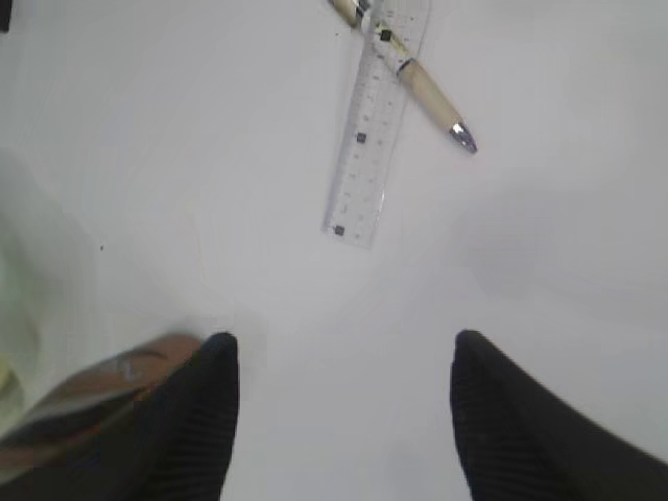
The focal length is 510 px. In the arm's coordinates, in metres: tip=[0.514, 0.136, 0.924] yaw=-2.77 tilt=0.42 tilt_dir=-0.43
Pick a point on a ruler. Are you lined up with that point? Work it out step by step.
Ruler: pixel (379, 99)
Going straight down, the gripper lands at: (427, 274)
Offset right in the image ≈ -0.027 m
Offset up in the image ≈ 0.091 m
Image right, in the arm's axes = (cos(yaw), sin(yaw)) = (cos(-2.77), sin(-2.77)) = (-0.932, -0.363)
Image up, in the arm's axes = (-sin(yaw), cos(yaw)) = (0.363, -0.932)
Move = offset right * image right + offset up * image up = -0.027 * (-0.932, -0.363) + 0.091 * (0.363, -0.932) = (0.058, -0.075) m
Target = tip + move = (0.514, 0.136) + (0.058, -0.075) = (0.572, 0.061) m
Length of the move = sqrt(0.058^2 + (-0.075)^2) = 0.095 m
Lined up (within 0.02 m)? 0.095 >= 0.02, so no
